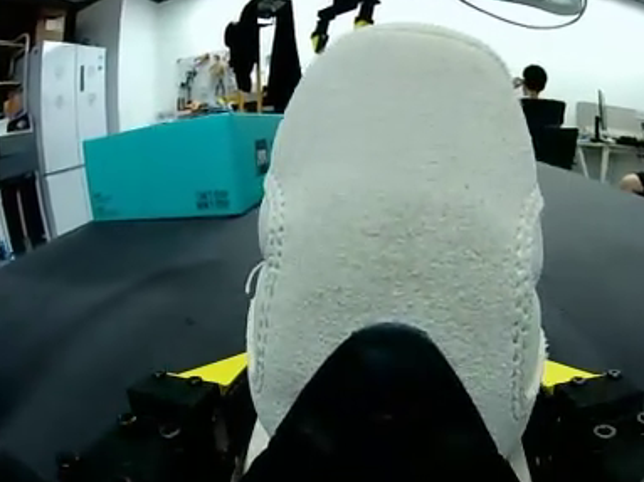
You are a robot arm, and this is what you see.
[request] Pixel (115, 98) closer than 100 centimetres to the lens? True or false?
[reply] False
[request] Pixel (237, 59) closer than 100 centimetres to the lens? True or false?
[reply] False
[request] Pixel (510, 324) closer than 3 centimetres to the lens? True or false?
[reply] False
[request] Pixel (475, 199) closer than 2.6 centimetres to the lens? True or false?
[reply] False
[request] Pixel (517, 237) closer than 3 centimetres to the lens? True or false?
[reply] False
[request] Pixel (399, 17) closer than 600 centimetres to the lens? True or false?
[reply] True
